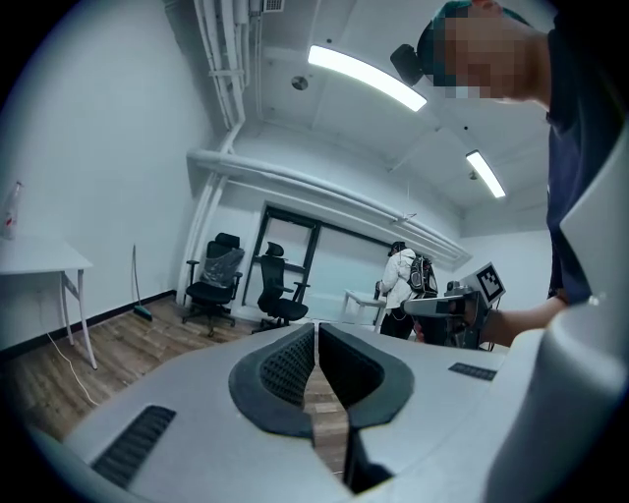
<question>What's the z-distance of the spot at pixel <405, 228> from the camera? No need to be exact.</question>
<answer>About 97 in from the camera.</answer>
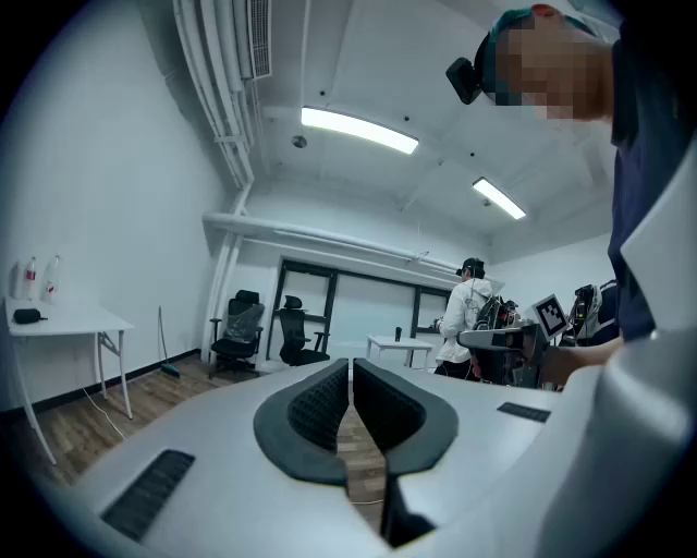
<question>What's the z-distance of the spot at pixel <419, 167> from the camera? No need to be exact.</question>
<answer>About 89 in from the camera.</answer>
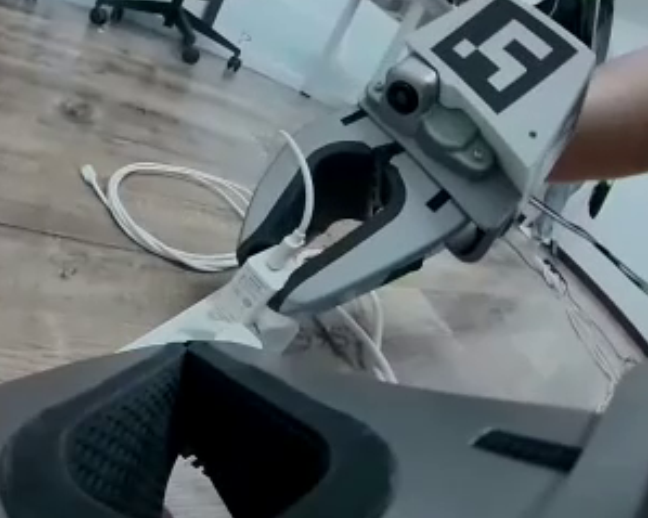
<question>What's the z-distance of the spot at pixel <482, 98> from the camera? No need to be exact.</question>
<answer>About 6 in from the camera.</answer>
